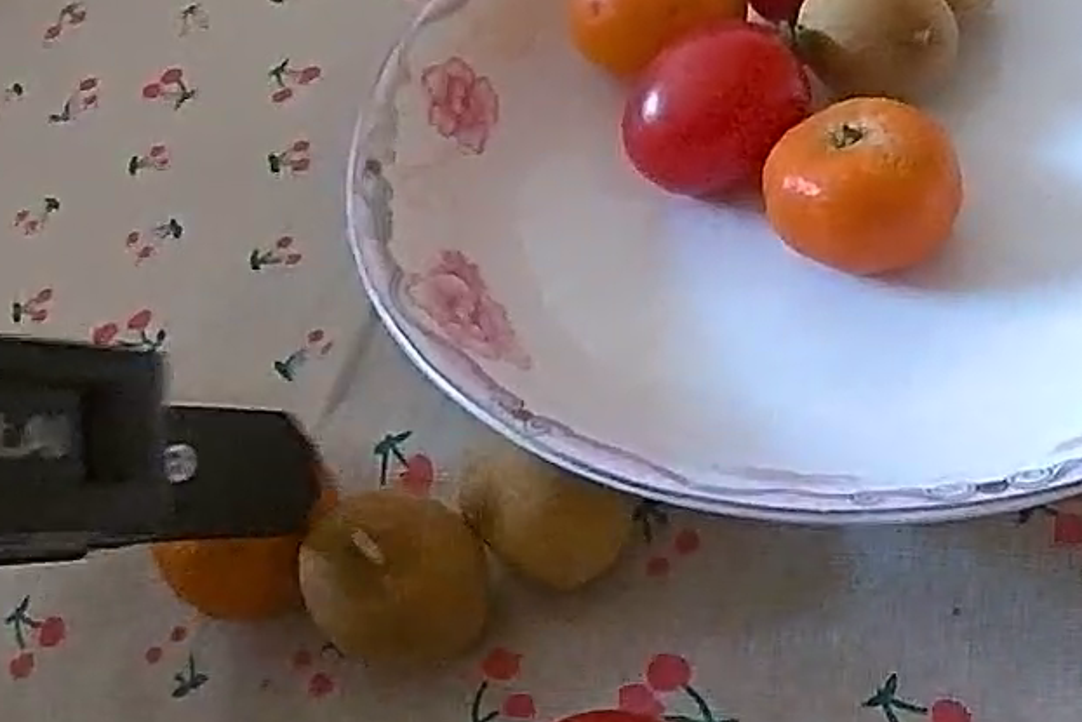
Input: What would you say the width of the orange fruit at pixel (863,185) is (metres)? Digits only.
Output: 0.034
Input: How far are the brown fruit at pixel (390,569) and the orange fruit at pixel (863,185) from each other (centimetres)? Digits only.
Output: 10.0
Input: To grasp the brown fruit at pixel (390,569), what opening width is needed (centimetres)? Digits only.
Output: 3.0
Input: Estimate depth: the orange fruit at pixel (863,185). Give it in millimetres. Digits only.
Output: 211
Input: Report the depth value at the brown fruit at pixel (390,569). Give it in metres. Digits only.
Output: 0.198
